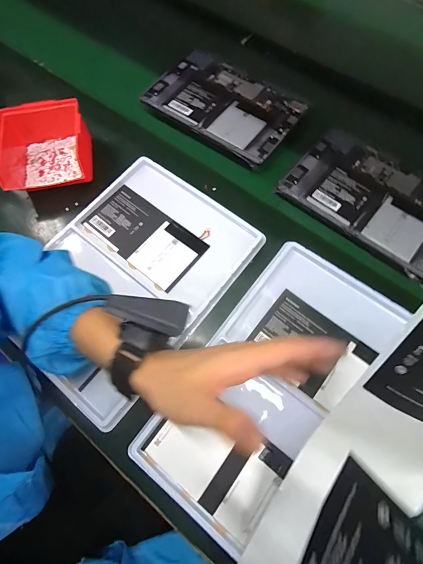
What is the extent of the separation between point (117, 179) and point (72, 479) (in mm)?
413

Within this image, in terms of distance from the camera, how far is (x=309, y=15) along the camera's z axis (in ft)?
3.352

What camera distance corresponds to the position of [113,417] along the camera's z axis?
342 millimetres

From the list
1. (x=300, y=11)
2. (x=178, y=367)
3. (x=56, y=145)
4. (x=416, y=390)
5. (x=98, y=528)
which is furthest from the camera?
(x=300, y=11)

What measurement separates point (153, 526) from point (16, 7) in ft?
4.251

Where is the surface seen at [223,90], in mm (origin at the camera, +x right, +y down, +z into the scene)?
(21, -338, 516)

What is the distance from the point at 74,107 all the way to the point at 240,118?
264 mm

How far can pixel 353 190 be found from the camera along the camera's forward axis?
44.5cm

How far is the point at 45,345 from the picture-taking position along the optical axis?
279 millimetres

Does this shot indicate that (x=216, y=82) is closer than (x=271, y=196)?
No

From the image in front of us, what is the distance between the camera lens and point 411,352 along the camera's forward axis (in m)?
0.176

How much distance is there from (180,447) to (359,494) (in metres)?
0.218

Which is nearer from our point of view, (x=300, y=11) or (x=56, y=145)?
(x=56, y=145)

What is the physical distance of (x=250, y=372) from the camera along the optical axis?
21.9 cm

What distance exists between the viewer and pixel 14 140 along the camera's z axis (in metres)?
0.479

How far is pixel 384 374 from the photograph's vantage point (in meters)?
0.191

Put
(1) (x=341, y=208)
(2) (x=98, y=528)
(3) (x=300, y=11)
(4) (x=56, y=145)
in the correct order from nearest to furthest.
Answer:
(2) (x=98, y=528), (1) (x=341, y=208), (4) (x=56, y=145), (3) (x=300, y=11)

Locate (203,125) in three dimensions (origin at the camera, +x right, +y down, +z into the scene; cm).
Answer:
(-1.3, -25.8, 48.3)

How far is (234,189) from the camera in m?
0.461

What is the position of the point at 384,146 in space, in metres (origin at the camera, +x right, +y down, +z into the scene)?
(0.280, -0.219, 0.476)

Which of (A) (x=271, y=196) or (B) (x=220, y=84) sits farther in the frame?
(B) (x=220, y=84)

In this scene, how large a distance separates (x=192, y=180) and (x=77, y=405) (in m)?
0.346

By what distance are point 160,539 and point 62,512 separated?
127mm
